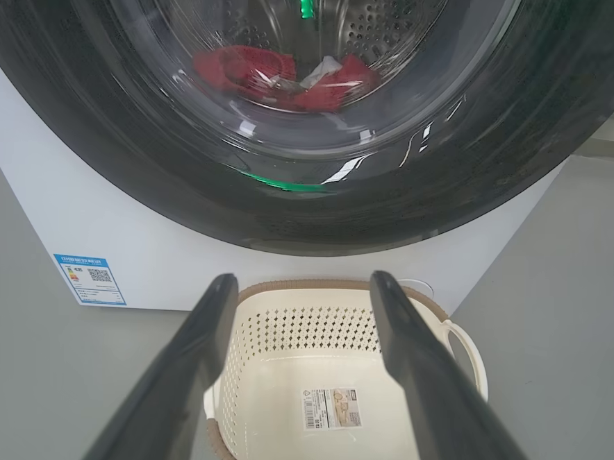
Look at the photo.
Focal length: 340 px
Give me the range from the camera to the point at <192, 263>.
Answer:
45.0 centimeters
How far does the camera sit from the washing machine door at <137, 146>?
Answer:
29.1 centimeters
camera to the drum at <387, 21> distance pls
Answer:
32.6 centimeters
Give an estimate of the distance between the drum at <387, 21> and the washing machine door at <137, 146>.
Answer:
26.4 centimeters
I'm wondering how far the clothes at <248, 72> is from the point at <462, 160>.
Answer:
23.3 centimeters
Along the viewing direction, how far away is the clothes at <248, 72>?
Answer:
35.5 centimeters
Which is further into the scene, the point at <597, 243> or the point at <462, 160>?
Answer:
the point at <597, 243>
